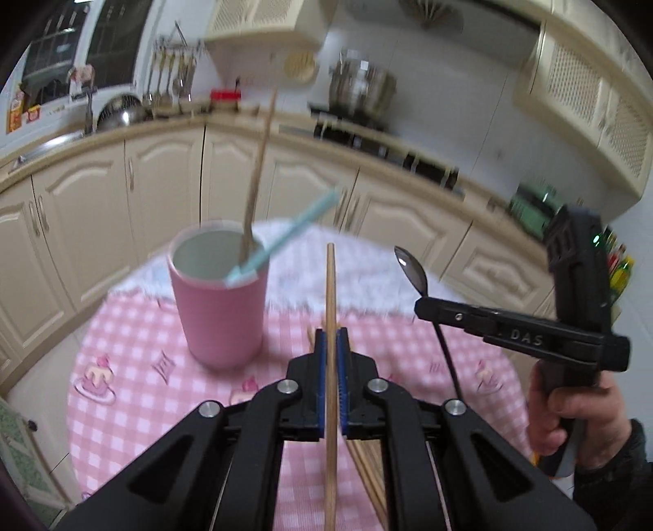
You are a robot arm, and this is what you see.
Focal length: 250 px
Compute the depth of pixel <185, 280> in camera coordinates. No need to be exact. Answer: 15 cm
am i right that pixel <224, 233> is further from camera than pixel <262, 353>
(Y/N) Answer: N
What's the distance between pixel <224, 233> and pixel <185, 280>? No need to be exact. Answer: 7 cm
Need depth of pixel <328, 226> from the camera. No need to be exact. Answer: 93 cm
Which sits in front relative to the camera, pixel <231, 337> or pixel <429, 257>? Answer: Pixel <231, 337>
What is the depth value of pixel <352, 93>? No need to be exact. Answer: 83 cm
